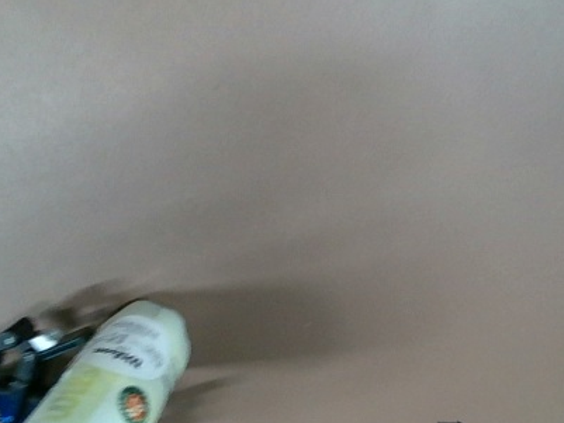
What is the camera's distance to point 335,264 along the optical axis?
16.80 inches

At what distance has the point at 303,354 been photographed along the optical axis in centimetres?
45.8

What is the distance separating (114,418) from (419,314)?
0.786ft

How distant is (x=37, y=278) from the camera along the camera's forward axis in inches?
18.38

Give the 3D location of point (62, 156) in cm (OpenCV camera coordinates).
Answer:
(-16.7, -4.2, 42.8)

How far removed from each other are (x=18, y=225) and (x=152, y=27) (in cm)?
19.7

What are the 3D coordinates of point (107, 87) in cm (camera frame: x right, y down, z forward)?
(-12.6, -8.9, 40.6)

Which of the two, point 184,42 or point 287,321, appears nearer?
point 184,42

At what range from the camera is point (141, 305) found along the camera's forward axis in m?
0.444

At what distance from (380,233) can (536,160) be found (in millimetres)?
124

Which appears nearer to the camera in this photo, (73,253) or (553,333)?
(553,333)

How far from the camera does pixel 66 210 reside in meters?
0.442

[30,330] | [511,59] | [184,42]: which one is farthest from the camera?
[30,330]

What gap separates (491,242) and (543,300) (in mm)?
66

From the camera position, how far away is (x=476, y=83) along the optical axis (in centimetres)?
37.0

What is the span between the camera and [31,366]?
1.311 feet

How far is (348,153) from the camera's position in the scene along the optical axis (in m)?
0.398

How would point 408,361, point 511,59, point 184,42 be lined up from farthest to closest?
point 408,361 > point 184,42 > point 511,59

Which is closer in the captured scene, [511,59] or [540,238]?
[511,59]

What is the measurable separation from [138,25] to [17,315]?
27.3cm

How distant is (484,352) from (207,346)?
23.3 cm

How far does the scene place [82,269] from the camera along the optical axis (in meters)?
0.458

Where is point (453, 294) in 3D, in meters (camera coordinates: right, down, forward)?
(0.136, 0.066, 0.422)
